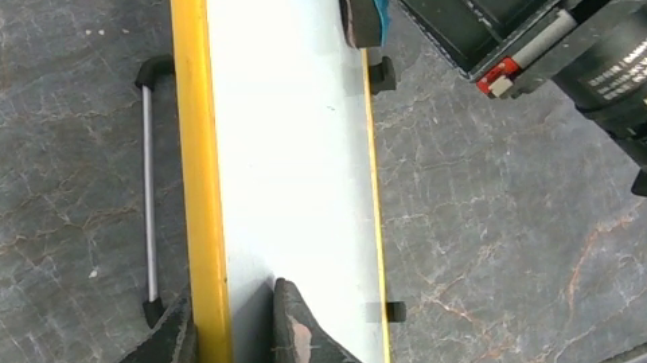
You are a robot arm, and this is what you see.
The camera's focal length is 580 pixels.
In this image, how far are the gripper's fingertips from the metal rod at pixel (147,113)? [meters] 0.203 m
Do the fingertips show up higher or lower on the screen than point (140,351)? higher
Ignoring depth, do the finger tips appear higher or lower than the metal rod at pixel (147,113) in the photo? lower
